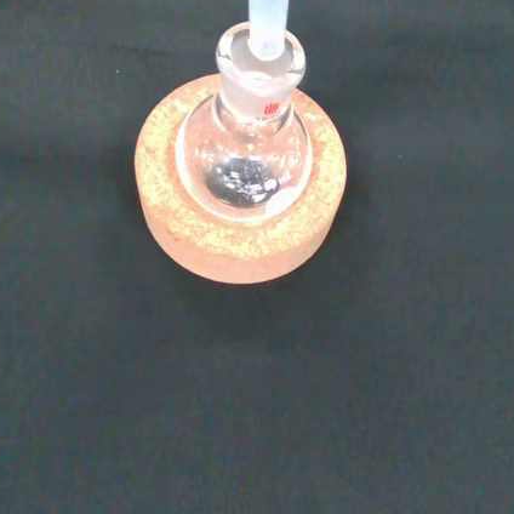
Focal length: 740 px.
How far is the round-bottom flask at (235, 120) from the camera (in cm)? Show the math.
True span ≈ 4.3 cm
Edges: (191, 110), (309, 138)
Span in the image = sqrt((309 - 191)^2 + (138 - 110)^2) = 121 px
Depth = focal length * true span / span in the image = 740 * 4.3 / 121 = 26.3 cm
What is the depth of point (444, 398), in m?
0.28
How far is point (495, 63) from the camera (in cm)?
34.7
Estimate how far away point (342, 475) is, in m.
0.27
